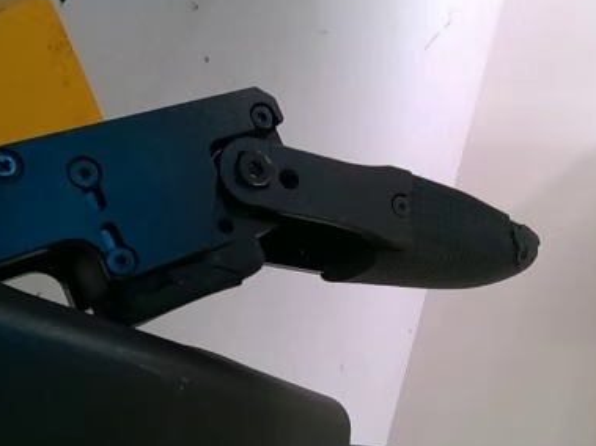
Q: What's the depth of pixel [121, 5] in this frame (inches)? Answer in JSON.
A: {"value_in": 10.0}
Q: Estimate how far from the lens pixel [87, 211] is. (in inches) Answer in JSON.
A: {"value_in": 3.1}
Q: Judging from the image, how far is pixel [87, 211] from pixel [364, 30] (inches)? Answer in JSON.
A: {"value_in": 16.7}
Q: what depth is pixel [425, 322] at
(in inches) Answer in JSON.
A: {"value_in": 27.8}
Q: I want to know how far pixel [364, 30] is from the camera. (in inches) Answer in JSON.
A: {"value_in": 18.6}
